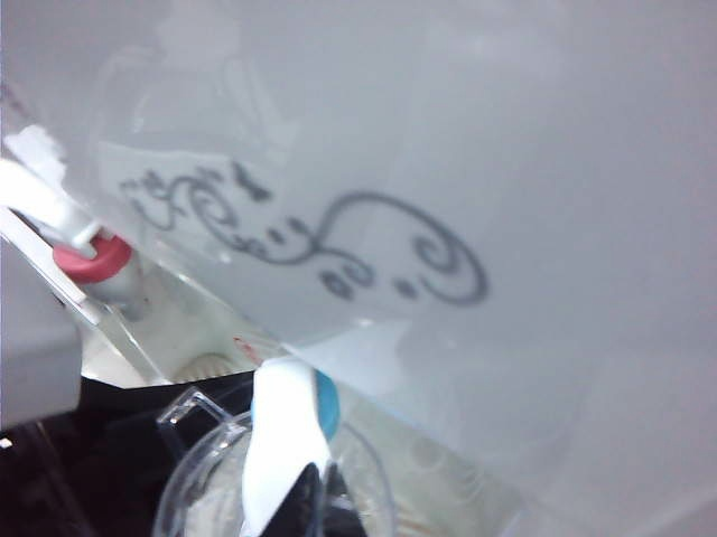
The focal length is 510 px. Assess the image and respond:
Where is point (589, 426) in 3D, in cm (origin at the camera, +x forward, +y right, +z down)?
(6.4, 2.8, 2.0)

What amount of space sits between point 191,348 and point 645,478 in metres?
0.340

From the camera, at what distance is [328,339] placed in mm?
95

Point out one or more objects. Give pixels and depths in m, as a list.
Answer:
- blue-collared switch (288, 430): 0.116 m
- mug (214, 482): 0.200 m

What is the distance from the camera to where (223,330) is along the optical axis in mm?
331

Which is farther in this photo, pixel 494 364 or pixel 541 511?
pixel 541 511

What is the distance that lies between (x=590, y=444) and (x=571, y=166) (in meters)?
0.041

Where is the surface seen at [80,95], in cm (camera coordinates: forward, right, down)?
(9.2, -5.1, -3.1)

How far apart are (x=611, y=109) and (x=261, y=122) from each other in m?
0.041

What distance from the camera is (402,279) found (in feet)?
0.220

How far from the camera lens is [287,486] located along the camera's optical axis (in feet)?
0.346

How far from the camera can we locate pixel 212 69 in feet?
0.207

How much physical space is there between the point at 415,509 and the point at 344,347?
0.777 feet

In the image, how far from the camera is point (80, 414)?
0.187 m

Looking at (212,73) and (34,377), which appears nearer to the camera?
(212,73)

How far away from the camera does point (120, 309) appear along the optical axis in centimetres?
20.9

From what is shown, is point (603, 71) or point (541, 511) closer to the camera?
point (603, 71)

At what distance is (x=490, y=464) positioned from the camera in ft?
0.288
